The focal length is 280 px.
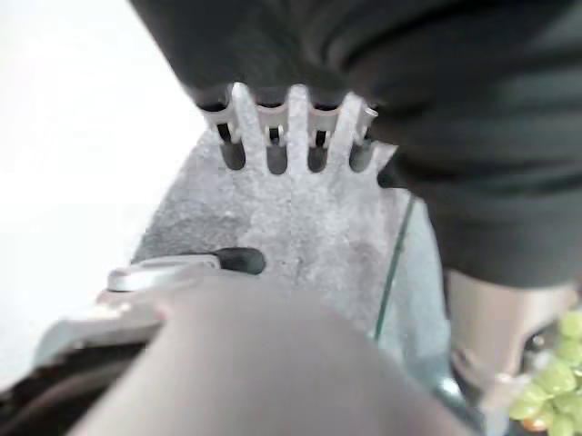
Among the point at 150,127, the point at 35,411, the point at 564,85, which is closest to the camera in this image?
the point at 564,85

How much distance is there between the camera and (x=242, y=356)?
0.439 ft

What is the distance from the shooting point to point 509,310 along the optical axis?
0.077m

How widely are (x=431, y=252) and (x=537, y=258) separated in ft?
2.447

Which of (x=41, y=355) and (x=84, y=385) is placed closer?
(x=84, y=385)

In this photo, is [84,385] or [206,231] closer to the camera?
[84,385]

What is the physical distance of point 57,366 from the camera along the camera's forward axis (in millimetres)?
131

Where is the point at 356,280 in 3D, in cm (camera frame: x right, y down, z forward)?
(14.8, 11.3, 70.9)

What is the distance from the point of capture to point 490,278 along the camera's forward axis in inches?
2.78

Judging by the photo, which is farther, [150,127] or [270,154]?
[150,127]

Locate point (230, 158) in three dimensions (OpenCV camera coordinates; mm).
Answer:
(-37, -43, 159)

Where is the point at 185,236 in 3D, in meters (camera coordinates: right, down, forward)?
(-0.251, 0.004, 0.647)

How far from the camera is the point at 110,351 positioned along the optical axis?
0.147m

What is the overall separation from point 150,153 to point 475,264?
71.5 cm

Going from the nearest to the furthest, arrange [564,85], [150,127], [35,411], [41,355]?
[564,85]
[35,411]
[41,355]
[150,127]

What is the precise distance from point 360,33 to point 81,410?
0.510ft

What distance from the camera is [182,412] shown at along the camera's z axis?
11.4cm

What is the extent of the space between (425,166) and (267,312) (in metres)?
0.133

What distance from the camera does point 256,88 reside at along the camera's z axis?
0.250ft

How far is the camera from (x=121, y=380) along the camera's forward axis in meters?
0.127

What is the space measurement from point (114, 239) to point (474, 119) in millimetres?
727

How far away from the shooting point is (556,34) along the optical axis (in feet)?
0.113

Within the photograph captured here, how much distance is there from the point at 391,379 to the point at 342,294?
0.570m
